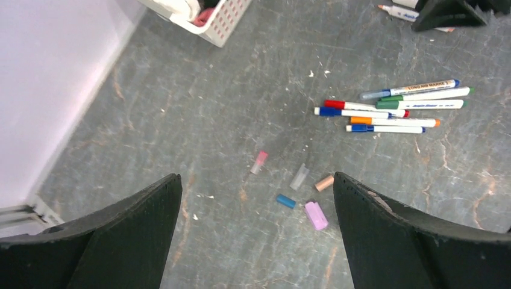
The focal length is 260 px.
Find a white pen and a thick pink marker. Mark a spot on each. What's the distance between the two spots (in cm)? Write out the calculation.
White pen: at (405, 14), depth ~ 39.8 cm
Thick pink marker: at (313, 210), depth ~ 39.6 cm
Difference in the image plane ~ 33.3 cm
Depth difference = 39.8 - 39.6 = 0.2 cm
Straight-line distance = sqrt(difference in the image plane**2 + depth difference**2) = sqrt(33.3**2 + 0.2**2) = 33.3 cm
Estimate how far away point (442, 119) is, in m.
0.38
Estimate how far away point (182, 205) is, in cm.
46.4
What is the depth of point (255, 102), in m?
0.45
